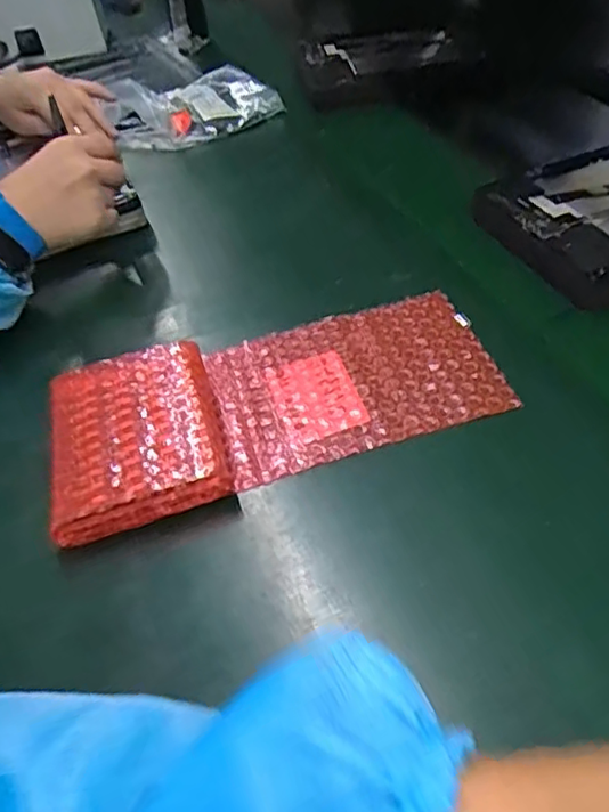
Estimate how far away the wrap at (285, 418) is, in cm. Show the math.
Edge pixels: (49, 476), (479, 341)
True span ≈ 28.5 cm
Span in pixels = √((479 - 49)² + (476 - 341)²) = 451 px
Focal length ≈ 680 px
Distance from the camera = focal length · true span / span in pixels = 680 · 28.5 / 451 = 43.0 cm
